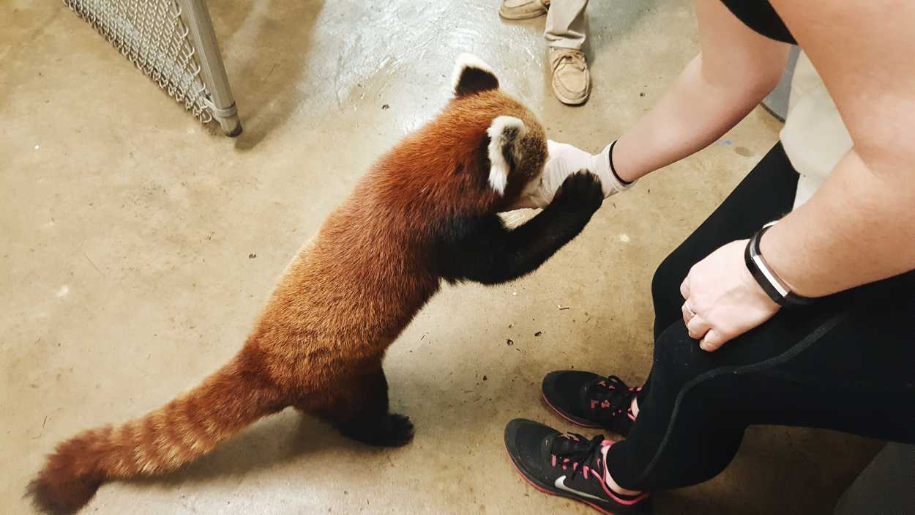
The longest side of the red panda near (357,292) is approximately 0.846 m.
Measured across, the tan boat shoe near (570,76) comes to 0.084 m.
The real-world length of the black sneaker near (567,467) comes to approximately 0.248 m.
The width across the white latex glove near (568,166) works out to 0.105 m.
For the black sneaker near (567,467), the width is 0.100 m.
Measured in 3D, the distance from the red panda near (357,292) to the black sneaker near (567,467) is 0.422 m.
